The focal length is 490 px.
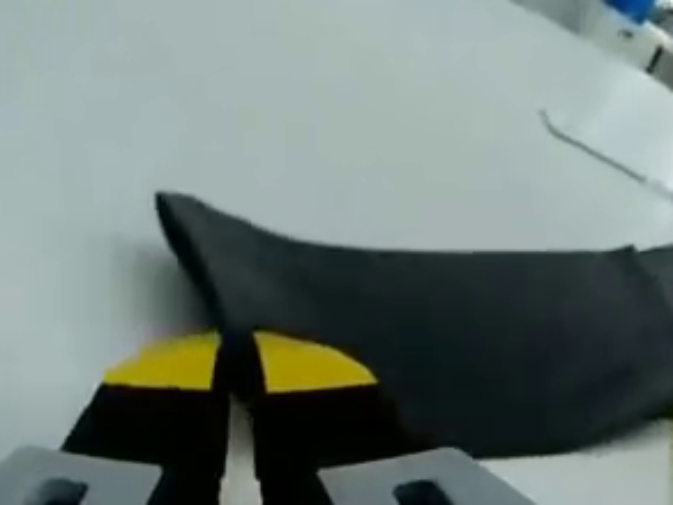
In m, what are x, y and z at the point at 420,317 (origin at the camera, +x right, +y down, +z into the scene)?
(0.037, 0.029, 0.212)

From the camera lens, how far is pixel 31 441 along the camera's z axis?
123 mm

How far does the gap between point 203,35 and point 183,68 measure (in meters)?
0.058

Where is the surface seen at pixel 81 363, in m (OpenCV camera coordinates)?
(-0.083, 0.042, 0.148)

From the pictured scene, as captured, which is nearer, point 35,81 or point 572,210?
point 35,81

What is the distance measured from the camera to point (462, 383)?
0.644ft

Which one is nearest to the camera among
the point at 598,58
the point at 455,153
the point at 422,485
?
the point at 422,485

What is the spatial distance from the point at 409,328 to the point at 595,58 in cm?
82.4

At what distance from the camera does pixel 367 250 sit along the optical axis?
0.230 meters

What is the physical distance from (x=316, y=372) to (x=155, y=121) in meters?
0.195

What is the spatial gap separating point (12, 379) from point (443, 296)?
179mm

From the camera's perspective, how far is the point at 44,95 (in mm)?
222

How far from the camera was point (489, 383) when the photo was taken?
20.1cm

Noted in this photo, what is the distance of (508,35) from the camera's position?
2.073 ft

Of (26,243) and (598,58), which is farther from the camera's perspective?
(598,58)

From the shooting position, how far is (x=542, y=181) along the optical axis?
35.4 cm

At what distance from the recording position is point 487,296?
0.237 meters

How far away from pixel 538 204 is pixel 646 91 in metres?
0.683

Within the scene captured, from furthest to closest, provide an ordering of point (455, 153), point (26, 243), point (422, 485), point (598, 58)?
point (598, 58) → point (455, 153) → point (26, 243) → point (422, 485)

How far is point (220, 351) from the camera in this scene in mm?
106

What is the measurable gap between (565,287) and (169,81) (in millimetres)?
268

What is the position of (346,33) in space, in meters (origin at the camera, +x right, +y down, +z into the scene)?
(0.014, -0.200, 0.422)

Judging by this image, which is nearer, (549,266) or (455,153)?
(549,266)
